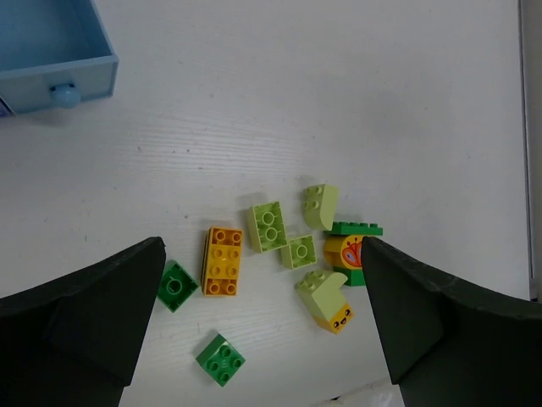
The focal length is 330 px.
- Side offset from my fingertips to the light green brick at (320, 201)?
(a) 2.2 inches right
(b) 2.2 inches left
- a
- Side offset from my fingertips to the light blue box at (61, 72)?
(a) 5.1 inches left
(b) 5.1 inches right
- a
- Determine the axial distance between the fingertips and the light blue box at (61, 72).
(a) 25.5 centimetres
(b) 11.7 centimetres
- b
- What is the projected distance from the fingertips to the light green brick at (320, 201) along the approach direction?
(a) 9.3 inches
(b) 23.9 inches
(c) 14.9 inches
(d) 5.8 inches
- d
